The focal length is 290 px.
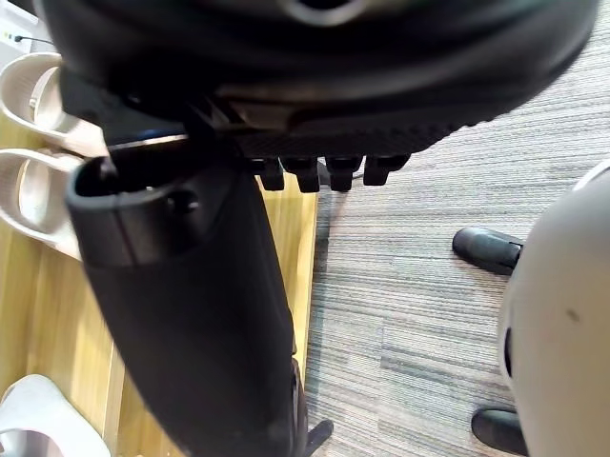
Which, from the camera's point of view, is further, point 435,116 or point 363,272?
point 363,272

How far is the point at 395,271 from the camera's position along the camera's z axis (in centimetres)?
58.5

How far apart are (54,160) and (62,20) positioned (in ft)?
1.02

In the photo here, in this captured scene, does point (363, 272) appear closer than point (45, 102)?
No

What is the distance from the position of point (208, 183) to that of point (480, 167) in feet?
1.95

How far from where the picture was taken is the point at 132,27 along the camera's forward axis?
1.49 inches

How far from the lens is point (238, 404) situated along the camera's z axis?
0.190 feet

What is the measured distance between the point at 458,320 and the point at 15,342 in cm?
66.1

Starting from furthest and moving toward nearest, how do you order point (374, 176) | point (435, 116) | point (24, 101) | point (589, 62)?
point (589, 62) > point (24, 101) > point (374, 176) > point (435, 116)

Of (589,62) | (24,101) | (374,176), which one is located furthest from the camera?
(589,62)

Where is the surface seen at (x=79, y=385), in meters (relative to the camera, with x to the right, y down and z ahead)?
(-0.233, 0.152, 0.283)

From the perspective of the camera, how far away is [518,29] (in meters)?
0.04

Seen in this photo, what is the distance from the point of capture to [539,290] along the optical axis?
0.17 m

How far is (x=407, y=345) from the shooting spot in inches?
21.89

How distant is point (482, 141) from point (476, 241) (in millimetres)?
192

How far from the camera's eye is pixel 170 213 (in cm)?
4.4

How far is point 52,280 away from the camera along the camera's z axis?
1.120 ft

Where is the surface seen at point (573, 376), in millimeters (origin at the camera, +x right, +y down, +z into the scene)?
(136, 75, 147)

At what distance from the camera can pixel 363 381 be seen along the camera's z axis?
1.932ft

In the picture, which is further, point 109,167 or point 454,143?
point 454,143

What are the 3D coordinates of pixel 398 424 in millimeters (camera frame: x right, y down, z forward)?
(165, 364, 545)

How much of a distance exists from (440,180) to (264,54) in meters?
0.59

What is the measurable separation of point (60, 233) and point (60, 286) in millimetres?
97
